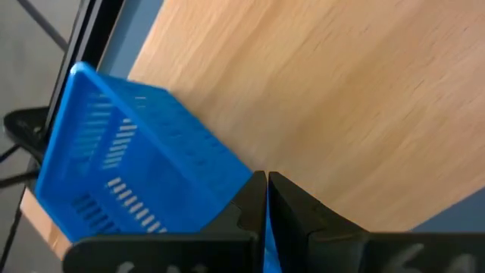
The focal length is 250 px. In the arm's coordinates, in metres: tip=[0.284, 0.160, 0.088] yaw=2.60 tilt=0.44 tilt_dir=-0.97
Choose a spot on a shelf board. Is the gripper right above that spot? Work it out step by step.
Shelf board: at (326, 98)
Going straight down, the gripper lands at: (290, 158)
Offset right in the picture ~ 0.019 m
Offset up in the picture ~ 0.036 m
Picture right, in the arm's axes = (cos(yaw), sin(yaw)) = (cos(2.60), sin(2.60)) = (-0.857, 0.516)
Picture up, in the arm's axes = (-sin(yaw), cos(yaw)) = (-0.516, -0.857)
Move = offset right * picture right + offset up * picture up = 0.019 * (-0.857, 0.516) + 0.036 * (-0.516, -0.857) = (-0.035, -0.021) m
Target = tip + move = (0.284, 0.160) + (-0.035, -0.021) = (0.249, 0.139) m
Distance to move = sqrt((-0.035)**2 + (-0.021)**2) = 0.041 m
Lined up (within 0.02 m)? 0.041 >= 0.02, so no
